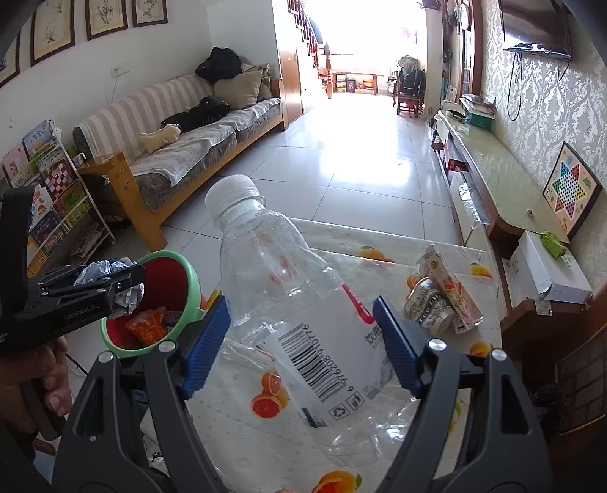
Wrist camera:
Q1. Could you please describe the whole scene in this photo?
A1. A gripper with blue pads holds a clear plastic item above a table covered with a fruit-patterned cloth, where a crumpled can and a small carton also lie, while a second gripper at the left holds something silvery over a green-rimmed bin. Beyond them is a tiled living room with a striped sofa along the left wall and a long cabinet along the right. Bright daylight comes in from the far end of the room.

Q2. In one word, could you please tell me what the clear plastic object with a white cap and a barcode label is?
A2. Bottle

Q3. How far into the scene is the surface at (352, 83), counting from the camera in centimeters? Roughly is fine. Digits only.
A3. 403

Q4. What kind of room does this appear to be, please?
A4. A living room

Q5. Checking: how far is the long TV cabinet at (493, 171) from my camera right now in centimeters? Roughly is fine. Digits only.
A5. 76

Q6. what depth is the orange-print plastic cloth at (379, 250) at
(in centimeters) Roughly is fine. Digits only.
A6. 45

